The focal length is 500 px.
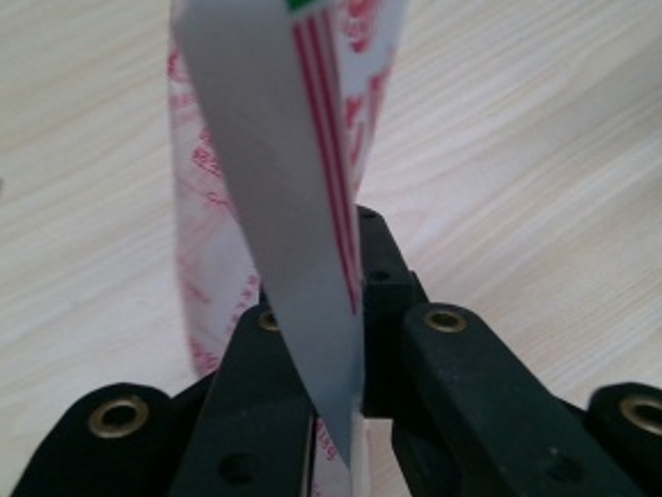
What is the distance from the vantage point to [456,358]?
68 millimetres

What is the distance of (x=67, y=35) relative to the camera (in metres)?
0.314

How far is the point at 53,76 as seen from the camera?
30.0 centimetres

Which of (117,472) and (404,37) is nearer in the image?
(117,472)

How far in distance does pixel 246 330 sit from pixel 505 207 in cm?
20.9

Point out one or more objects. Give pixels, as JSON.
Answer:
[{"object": "pouch", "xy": [294, 177]}]

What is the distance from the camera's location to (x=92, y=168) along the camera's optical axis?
271mm

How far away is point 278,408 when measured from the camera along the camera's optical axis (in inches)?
2.38

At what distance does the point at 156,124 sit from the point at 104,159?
0.036m

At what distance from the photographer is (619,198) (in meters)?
0.258

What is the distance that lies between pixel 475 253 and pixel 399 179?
0.054m

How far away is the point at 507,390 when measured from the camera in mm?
62

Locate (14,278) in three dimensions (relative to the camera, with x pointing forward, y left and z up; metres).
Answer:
(0.245, 0.163, -0.015)

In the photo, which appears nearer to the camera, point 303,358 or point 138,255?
point 303,358

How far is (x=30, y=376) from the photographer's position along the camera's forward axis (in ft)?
0.738

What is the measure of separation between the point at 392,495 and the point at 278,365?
162 mm

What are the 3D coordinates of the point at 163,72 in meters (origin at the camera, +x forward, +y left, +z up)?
(0.299, 0.103, 0.109)

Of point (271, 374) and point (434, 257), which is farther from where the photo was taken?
point (434, 257)
